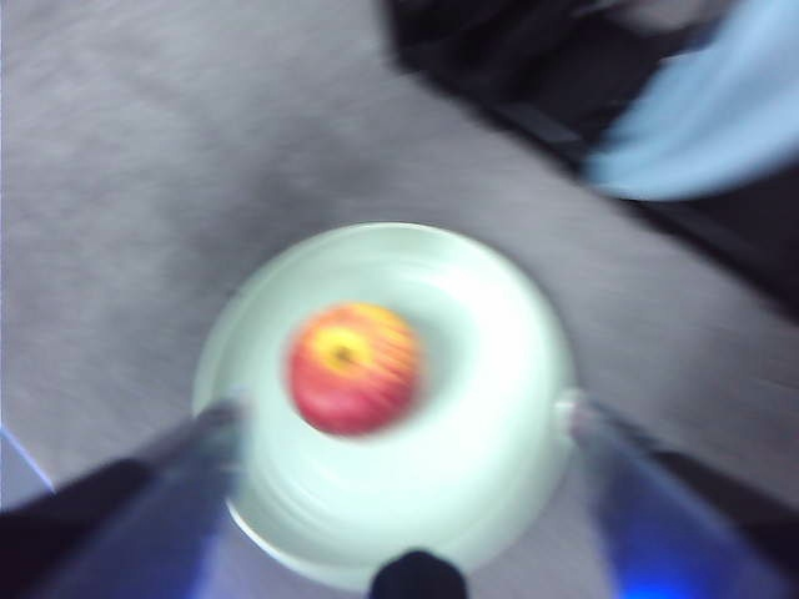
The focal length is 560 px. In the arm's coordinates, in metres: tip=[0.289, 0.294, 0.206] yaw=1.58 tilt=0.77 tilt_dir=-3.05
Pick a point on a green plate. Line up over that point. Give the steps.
Green plate: at (453, 481)
Where the gripper would land: (431, 479)
Offset right in the picture ≈ 0.012 m
Offset up in the picture ≈ 0.000 m
Picture right, in the arm's axes = (cos(yaw), sin(yaw)) = (cos(1.58), sin(1.58)) = (-0.009, 1.000)
Picture up, in the arm's axes = (-sin(yaw), cos(yaw)) = (-1.000, -0.009)
Move = offset right × picture right + offset up × picture up = 0.012 × (-0.009, 1.000) + 0.000 × (-1.000, -0.009) = (0.000, 0.012) m
Goal = tip + move = (0.289, 0.294) + (0.000, 0.012) = (0.289, 0.306) m
Distance to move = √(0.000² + 0.012²) = 0.012 m
Lined up already (within 0.02 m)? 0.012 < 0.02, so yes
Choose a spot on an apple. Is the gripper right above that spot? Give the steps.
Apple: at (353, 356)
Where the gripper would land: (431, 479)
Offset right in the picture ≈ -0.035 m
Offset up in the picture ≈ 0.049 m
Picture right, in the arm's axes = (cos(yaw), sin(yaw)) = (cos(1.58), sin(1.58)) = (-0.009, 1.000)
Picture up, in the arm's axes = (-sin(yaw), cos(yaw)) = (-1.000, -0.009)
Move = offset right × picture right + offset up × picture up = -0.035 × (-0.009, 1.000) + 0.049 × (-1.000, -0.009) = (-0.049, -0.035) m
Goal = tip + move = (0.289, 0.294) + (-0.049, -0.035) = (0.240, 0.259) m
Distance to move = √((-0.049)² + (-0.035)²) = 0.060 m
Lined up (within 0.02 m)? 0.060 ≥ 0.02, so no
